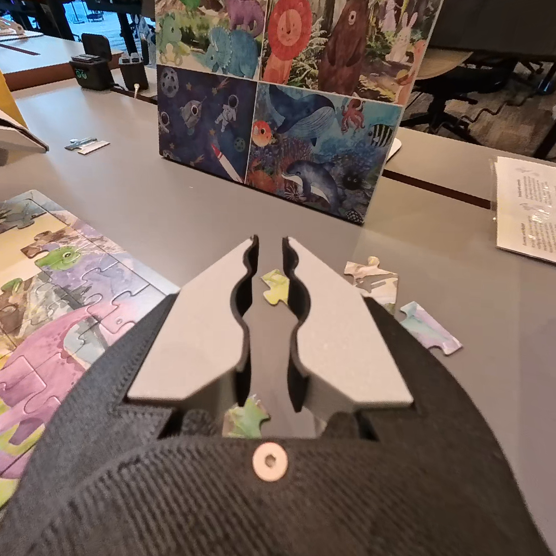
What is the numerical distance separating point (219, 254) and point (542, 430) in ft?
0.842

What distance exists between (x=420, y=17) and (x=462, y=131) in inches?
81.23

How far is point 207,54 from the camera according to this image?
0.994 ft

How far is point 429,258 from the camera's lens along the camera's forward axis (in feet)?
0.886

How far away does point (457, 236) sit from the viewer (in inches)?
11.46

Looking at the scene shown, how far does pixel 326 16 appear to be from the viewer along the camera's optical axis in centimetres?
23.8

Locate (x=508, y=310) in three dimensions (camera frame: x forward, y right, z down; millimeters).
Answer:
(232, 182, 25)

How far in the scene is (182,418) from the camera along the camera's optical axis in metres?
0.063

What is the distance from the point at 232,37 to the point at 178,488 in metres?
0.371

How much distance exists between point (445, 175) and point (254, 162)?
250mm

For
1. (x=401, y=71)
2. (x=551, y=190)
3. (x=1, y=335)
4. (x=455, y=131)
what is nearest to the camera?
(x=1, y=335)

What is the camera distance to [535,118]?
7.805ft

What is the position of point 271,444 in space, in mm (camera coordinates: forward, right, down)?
(54, -1, 30)

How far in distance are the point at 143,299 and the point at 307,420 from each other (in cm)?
15.5

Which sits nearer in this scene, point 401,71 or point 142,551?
point 142,551

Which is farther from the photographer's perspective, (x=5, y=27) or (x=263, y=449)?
(x=5, y=27)

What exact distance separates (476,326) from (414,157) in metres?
0.282

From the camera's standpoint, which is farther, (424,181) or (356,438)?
(424,181)

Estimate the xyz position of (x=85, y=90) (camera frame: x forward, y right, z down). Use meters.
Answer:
(0.597, -0.425, -0.415)

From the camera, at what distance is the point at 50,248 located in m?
0.270

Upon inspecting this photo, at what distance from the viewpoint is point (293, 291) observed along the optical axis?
0.108 meters

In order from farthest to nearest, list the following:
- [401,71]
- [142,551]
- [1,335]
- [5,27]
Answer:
1. [5,27]
2. [401,71]
3. [1,335]
4. [142,551]

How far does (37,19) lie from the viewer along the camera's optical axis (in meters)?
3.215
